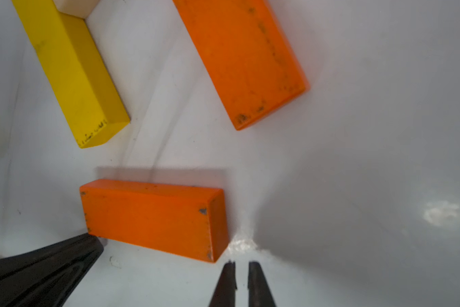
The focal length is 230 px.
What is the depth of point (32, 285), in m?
0.116
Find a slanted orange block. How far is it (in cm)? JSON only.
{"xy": [232, 37], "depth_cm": 7.8}
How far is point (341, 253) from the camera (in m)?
0.092
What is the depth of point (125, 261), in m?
0.150
